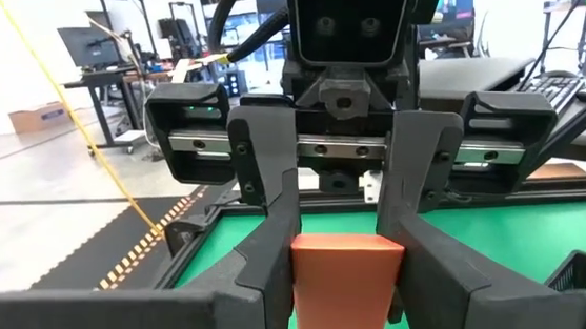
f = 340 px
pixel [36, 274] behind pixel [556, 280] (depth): 1.75 m
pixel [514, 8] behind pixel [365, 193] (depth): 3.44 m
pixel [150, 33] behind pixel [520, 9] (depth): 0.72 m
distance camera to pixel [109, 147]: 4.41 m
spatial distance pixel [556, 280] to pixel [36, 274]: 2.57 m
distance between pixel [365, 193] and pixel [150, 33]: 5.05 m
